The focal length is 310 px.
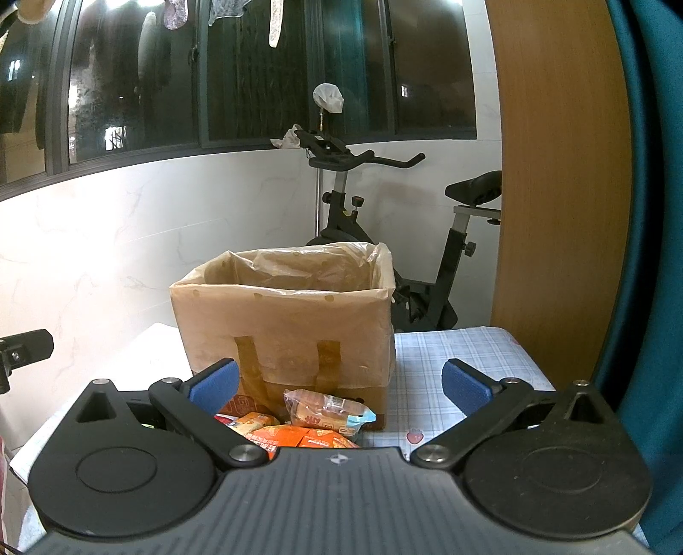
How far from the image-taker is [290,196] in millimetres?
1638

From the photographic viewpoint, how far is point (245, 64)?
1.402 m

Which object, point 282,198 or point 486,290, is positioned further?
point 282,198

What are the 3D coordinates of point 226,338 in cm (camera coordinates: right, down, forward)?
(-14.4, 7.0, 39.1)

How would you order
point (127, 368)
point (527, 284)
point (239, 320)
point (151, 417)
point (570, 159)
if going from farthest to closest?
point (527, 284) → point (127, 368) → point (570, 159) → point (239, 320) → point (151, 417)

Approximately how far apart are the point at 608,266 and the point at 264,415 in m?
0.710

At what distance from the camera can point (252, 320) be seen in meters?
0.374

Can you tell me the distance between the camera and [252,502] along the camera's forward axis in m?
0.043

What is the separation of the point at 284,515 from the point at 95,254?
4.305 ft

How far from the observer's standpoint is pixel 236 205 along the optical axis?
141.6 cm

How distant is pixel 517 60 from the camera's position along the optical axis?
1.587ft

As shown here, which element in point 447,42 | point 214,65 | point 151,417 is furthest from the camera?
point 214,65

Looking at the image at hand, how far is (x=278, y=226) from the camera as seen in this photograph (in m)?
1.611

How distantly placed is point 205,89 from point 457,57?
3.927 feet

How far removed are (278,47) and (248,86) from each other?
36.5 centimetres

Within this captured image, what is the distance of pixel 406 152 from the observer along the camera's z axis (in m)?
1.374

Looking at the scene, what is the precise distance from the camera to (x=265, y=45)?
1.452 m

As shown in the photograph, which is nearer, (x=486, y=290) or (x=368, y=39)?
(x=486, y=290)

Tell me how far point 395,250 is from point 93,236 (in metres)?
1.369

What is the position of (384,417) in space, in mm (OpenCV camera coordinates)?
(64, 184, 410)

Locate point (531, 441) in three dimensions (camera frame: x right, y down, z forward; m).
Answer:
(0.041, 0.034, 0.053)

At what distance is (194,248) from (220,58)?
40.35 inches
